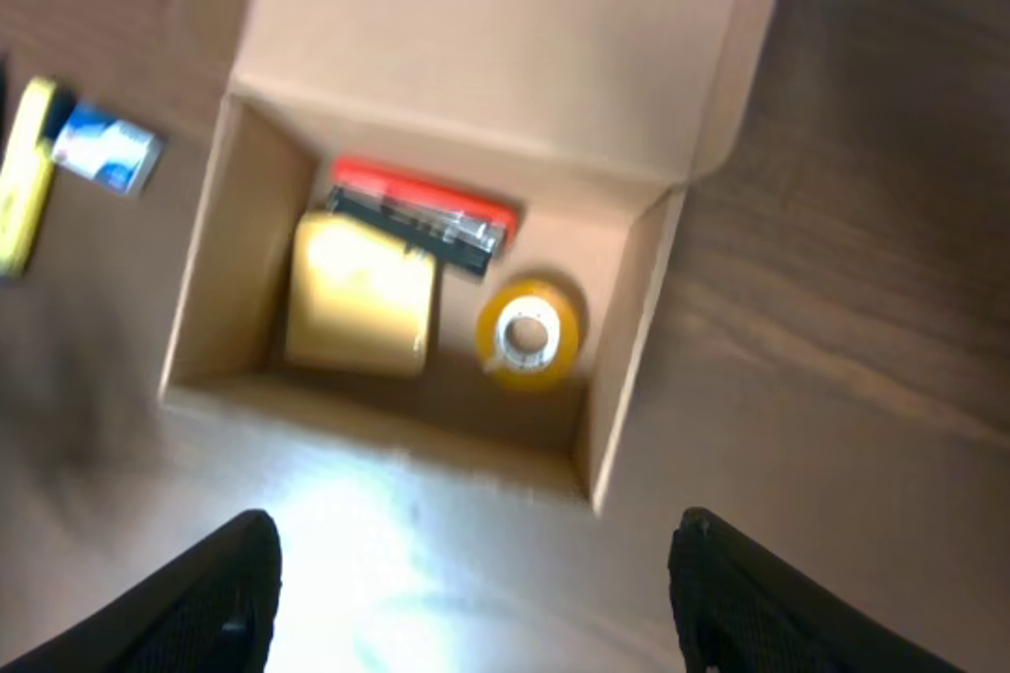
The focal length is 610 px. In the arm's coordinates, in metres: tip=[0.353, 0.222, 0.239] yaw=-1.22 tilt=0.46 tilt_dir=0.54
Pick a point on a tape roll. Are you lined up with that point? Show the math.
Tape roll: pixel (530, 326)
Where the gripper would land: (510, 407)
Error right in the picture ≈ 0.010 m
Error up in the picture ≈ 0.045 m
Picture right, in the arm's axes = (cos(yaw), sin(yaw)) = (cos(-1.22), sin(-1.22)) = (0.344, -0.939)
Picture up, in the arm's axes = (-sin(yaw), cos(yaw)) = (0.939, 0.344)
Move = error right * picture right + error up * picture up = 0.010 * (0.344, -0.939) + 0.045 * (0.939, 0.344) = (0.046, 0.006) m
Goal = tip + move = (0.353, 0.222) + (0.046, 0.006) = (0.399, 0.228) m
Length of the move = sqrt(0.046^2 + 0.006^2) = 0.046 m
Lined up (within 0.02 m)? 0.046 >= 0.02, so no
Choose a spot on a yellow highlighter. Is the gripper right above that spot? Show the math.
Yellow highlighter: pixel (47, 101)
Where the gripper would land: (510, 407)
Error right in the picture ≈ -0.265 m
Error up in the picture ≈ 0.172 m
Picture right, in the arm's axes = (cos(yaw), sin(yaw)) = (cos(-1.22), sin(-1.22)) = (0.344, -0.939)
Picture up, in the arm's axes = (-sin(yaw), cos(yaw)) = (0.939, 0.344)
Move = error right * picture right + error up * picture up = -0.265 * (0.344, -0.939) + 0.172 * (0.939, 0.344) = (0.070, 0.308) m
Goal = tip + move = (0.353, 0.222) + (0.070, 0.308) = (0.423, 0.530) m
Length of the move = sqrt(0.070^2 + 0.308^2) = 0.316 m
Lined up (within 0.02 m)? 0.316 >= 0.02, so no
